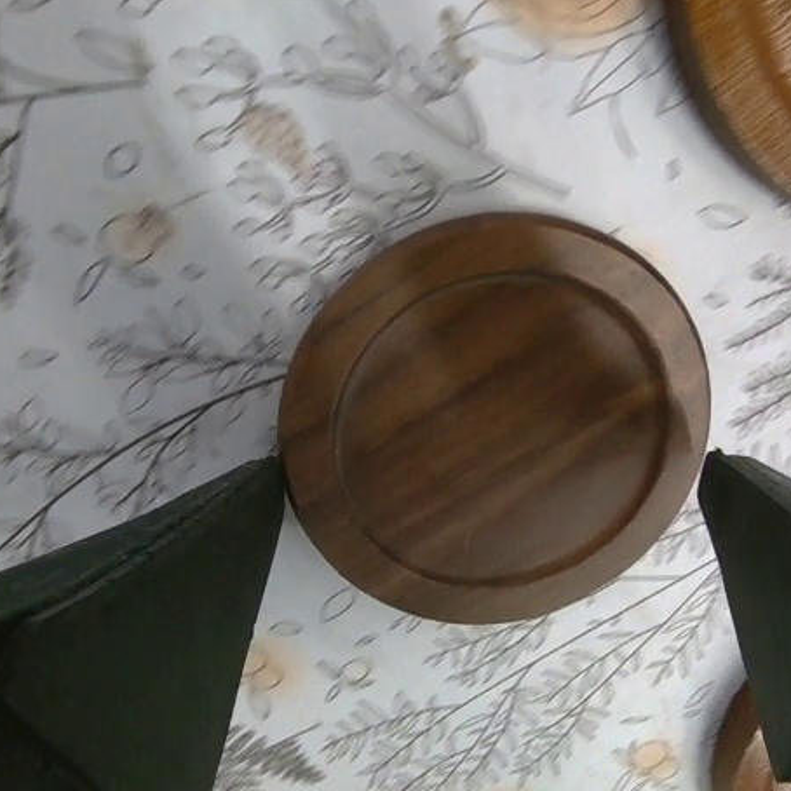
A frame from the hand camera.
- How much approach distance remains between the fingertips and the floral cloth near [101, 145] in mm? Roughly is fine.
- Approx. 30 mm
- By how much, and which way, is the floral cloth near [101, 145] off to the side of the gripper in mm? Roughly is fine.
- 67 mm left
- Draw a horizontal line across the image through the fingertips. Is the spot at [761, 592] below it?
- Yes
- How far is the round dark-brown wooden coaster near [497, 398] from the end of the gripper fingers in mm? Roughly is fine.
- Approx. 15 mm
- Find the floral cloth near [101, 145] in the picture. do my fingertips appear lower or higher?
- Lower
